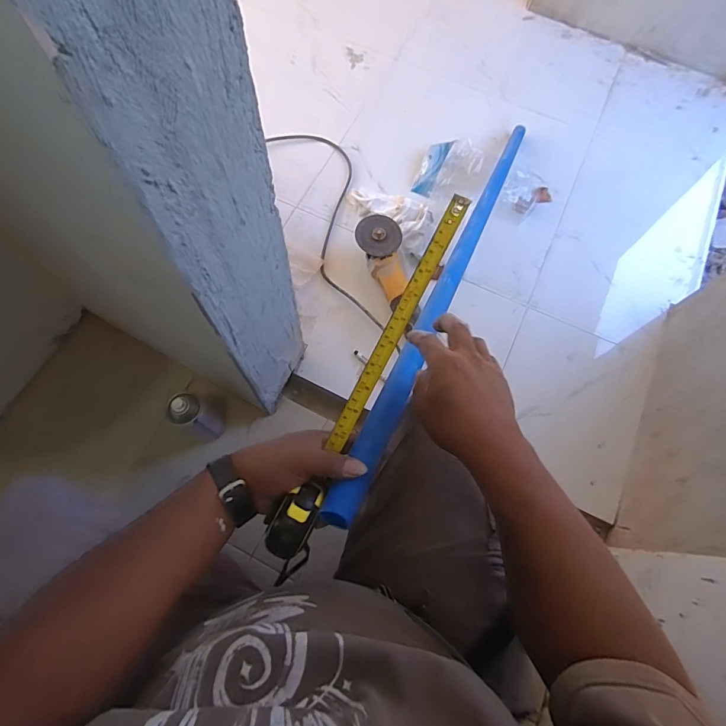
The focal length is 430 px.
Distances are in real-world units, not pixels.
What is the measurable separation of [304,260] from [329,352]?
0.743 feet

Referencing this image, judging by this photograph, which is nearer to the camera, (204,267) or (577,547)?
(577,547)

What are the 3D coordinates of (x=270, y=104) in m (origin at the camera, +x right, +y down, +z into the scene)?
(-0.240, -0.670, 1.120)

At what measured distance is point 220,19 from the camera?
0.304 m

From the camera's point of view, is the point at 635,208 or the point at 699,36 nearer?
the point at 635,208

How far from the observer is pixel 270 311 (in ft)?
2.126

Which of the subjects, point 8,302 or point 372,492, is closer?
point 372,492

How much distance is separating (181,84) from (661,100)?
1.486 meters

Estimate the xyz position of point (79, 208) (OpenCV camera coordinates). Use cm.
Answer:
(-59.0, -32.2, 89.8)

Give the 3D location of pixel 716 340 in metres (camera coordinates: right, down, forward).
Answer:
(0.652, -0.041, 0.795)

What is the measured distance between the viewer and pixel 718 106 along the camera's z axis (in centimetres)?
124.7

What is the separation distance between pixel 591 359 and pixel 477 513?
65.9 centimetres

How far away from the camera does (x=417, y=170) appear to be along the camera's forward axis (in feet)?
3.582

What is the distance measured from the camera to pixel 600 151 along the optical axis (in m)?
1.182

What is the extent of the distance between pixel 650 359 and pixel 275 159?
3.301ft

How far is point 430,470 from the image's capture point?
0.468 meters

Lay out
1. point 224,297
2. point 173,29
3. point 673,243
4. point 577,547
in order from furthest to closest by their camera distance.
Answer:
1. point 673,243
2. point 224,297
3. point 577,547
4. point 173,29

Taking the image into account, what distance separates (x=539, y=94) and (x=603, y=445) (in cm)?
99.8

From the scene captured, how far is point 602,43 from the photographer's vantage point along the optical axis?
50.27 inches

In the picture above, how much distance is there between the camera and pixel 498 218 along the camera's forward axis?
1.075 m

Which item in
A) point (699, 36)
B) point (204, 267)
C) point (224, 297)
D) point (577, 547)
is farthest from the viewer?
point (699, 36)

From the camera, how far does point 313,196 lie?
1062 millimetres

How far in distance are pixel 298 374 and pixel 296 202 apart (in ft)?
1.415
